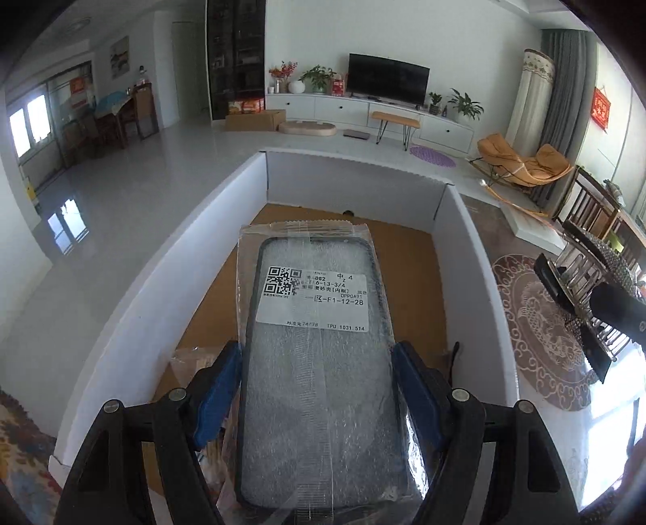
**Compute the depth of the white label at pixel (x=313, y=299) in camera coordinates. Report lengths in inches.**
4.9 inches

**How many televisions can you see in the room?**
One television

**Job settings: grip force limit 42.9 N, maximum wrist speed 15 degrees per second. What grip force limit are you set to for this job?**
The grip force limit is 42.9 N.

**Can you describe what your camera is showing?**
Two black gripper fingers with blue pads are on either side of a plastic-wrapped grey item with a white label, at an open white box in a bright living room with a TV, plants and chairs.

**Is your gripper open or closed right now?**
The gripper is open, with its two fingers apart on either side of the wrapped item.

